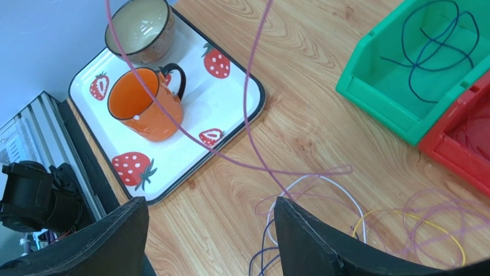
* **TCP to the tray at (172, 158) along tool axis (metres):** 0.249
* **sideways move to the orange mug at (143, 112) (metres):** left 0.093
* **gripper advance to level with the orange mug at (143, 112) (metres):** 0.258
